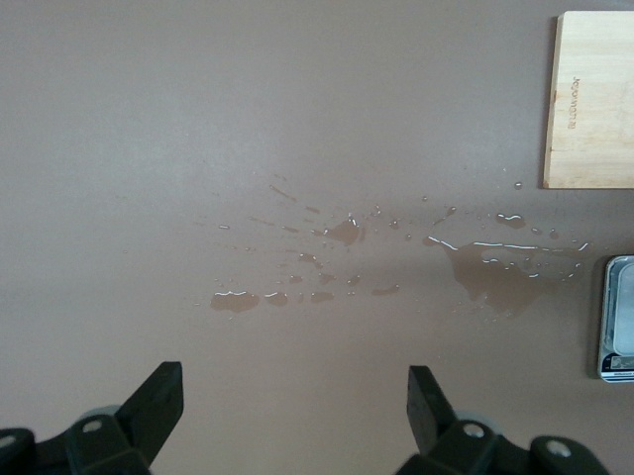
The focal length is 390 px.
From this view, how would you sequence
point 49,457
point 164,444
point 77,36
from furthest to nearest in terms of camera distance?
point 164,444
point 77,36
point 49,457

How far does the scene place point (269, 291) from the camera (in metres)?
0.592

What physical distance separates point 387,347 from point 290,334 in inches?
6.11

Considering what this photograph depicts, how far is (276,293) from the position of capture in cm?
59.2

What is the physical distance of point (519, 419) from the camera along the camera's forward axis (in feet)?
2.074

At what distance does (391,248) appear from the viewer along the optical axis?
583 mm

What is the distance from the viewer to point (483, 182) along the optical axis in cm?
56.9

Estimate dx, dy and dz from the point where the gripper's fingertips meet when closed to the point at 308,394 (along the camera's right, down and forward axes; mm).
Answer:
(-8, 185, 456)

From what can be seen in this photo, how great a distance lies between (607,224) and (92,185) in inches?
30.60

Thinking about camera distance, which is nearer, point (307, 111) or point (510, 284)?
point (307, 111)

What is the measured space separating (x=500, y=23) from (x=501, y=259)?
340 mm

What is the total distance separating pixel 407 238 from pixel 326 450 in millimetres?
378

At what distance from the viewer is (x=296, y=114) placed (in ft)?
1.804

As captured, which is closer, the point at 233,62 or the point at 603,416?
the point at 233,62

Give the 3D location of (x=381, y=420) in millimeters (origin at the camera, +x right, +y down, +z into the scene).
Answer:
(102, 294, 629)

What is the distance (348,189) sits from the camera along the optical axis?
22.36 inches

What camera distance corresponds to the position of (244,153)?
55.8cm

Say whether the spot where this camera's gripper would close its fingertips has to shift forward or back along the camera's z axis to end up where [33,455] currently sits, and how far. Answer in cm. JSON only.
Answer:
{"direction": "back", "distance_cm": 6.6}

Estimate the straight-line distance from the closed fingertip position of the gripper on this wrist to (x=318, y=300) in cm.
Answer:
43.2

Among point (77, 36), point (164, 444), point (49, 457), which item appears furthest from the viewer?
point (164, 444)

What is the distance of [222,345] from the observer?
1.984 ft

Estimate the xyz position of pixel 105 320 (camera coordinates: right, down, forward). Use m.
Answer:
(-0.335, 0.123, 0.595)

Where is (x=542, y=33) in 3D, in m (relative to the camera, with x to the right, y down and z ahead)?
(0.313, -0.295, 0.537)

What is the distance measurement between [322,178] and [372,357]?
0.961ft

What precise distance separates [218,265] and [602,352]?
609mm

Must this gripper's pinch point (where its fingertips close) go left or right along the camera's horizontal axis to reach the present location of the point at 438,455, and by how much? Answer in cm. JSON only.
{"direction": "right", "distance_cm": 3.9}

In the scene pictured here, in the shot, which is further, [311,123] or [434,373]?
[434,373]
